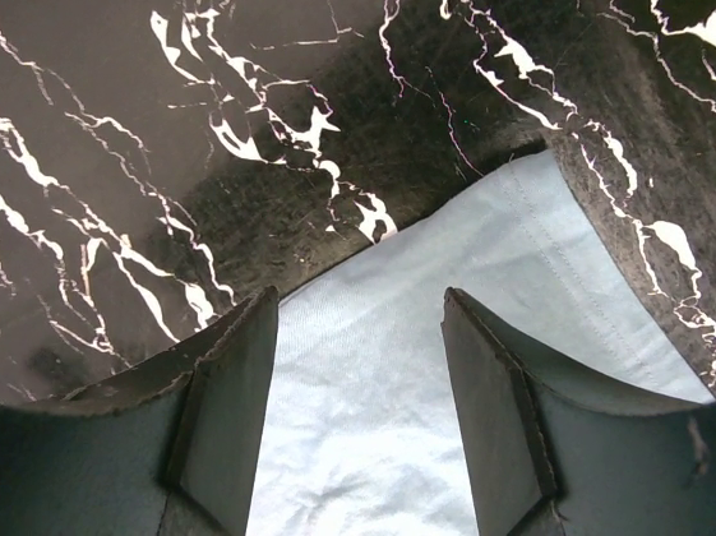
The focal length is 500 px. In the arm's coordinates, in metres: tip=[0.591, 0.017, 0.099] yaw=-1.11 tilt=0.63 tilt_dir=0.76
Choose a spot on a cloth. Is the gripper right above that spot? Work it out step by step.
Cloth: pixel (363, 452)
Where the gripper would land: (399, 229)
Gap right in the picture ~ -0.020 m
Gap up in the picture ~ -0.128 m
Picture right, in the arm's axes = (cos(yaw), sin(yaw)) = (cos(-1.11), sin(-1.11)) = (0.445, -0.896)
Picture up, in the arm's axes = (-sin(yaw), cos(yaw)) = (0.896, 0.445)
Move = gap right * picture right + gap up * picture up = -0.020 * (0.445, -0.896) + (-0.128) * (0.896, 0.445) = (-0.124, -0.039) m
Target = tip + move = (0.591, 0.017) + (-0.124, -0.039) = (0.467, -0.022) m
Length of the move = sqrt((-0.124)**2 + (-0.039)**2) = 0.130 m
Lined up (within 0.02 m)? 0.130 >= 0.02, so no
